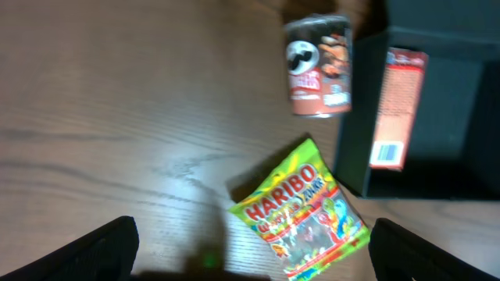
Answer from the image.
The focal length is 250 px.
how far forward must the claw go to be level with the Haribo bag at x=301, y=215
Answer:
7.5 in
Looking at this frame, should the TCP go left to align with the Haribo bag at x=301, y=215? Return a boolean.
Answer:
false
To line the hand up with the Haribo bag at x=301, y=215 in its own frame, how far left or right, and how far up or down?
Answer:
right by 2.6 in, then down by 6.6 in
